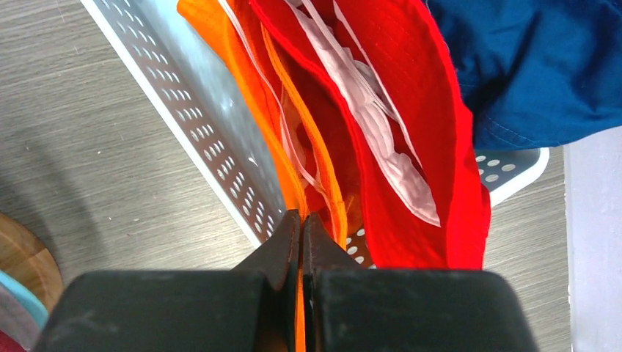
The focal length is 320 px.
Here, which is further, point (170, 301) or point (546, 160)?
point (546, 160)

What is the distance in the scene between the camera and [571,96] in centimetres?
17.8

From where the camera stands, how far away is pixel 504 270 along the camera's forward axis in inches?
13.50

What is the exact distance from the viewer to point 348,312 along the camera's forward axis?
3.2cm

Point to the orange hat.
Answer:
(254, 81)

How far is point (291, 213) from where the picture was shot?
0.137 meters

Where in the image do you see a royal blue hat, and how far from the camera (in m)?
(535, 66), 0.173 m

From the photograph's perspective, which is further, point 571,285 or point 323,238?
point 571,285

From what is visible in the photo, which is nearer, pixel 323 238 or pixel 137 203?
pixel 323 238

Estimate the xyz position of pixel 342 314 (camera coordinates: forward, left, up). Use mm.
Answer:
(32, -4, -13)

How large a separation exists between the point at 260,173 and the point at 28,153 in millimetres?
187

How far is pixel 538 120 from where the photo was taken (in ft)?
0.616

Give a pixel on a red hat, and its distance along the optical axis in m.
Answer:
(411,109), 0.150 m

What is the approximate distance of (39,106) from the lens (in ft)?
0.815

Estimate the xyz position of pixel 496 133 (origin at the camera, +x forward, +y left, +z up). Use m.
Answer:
(0.204, -0.123, 0.030)

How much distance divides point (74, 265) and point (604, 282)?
21.90 inches

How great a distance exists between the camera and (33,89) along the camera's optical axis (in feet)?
0.805

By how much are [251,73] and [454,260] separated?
0.444 ft

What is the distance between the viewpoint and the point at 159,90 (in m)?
0.189

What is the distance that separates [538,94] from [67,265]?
1.248ft
